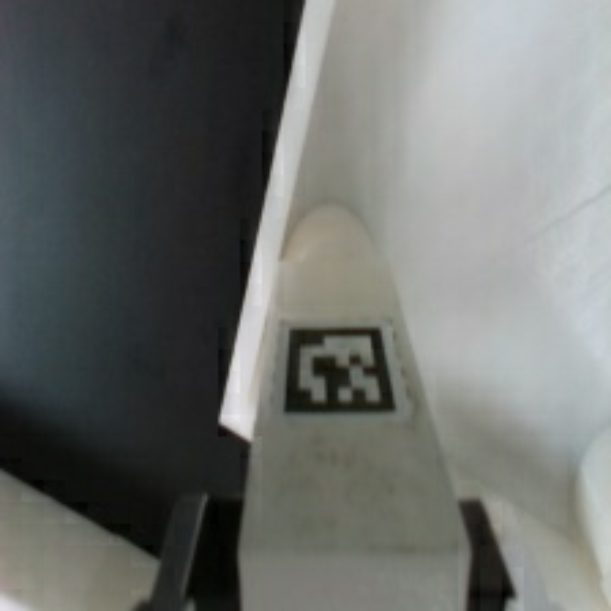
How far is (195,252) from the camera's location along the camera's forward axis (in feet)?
0.48

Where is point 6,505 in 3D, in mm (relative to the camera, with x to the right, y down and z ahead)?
(-114, 43, 162)

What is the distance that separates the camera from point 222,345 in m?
0.15

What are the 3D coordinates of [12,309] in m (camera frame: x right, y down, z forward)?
(-0.106, 0.002, 0.153)

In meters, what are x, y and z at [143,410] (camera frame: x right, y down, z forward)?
(-0.062, 0.023, 0.161)

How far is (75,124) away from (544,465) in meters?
0.17

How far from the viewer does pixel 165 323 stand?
152 mm

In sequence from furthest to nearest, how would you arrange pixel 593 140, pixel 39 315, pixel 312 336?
pixel 39 315 > pixel 593 140 > pixel 312 336

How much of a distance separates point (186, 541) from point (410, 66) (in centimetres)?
9.8

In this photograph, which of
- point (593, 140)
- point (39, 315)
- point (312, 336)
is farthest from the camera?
point (39, 315)

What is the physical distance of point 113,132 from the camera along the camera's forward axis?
0.14 m

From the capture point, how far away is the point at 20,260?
14.9cm

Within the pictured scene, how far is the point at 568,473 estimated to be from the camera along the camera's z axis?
0.16 m

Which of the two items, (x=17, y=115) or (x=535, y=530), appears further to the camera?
(x=535, y=530)

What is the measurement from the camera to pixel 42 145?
141mm

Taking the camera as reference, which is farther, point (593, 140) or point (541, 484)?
point (541, 484)

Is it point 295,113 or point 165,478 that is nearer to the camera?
point 295,113

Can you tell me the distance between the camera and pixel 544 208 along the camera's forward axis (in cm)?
13.8

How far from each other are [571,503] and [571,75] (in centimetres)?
8.9

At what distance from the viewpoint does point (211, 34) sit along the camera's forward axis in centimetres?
13.1

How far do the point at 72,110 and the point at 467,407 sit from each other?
0.473 ft

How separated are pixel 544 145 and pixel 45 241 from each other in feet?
0.54

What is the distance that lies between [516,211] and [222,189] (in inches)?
3.75
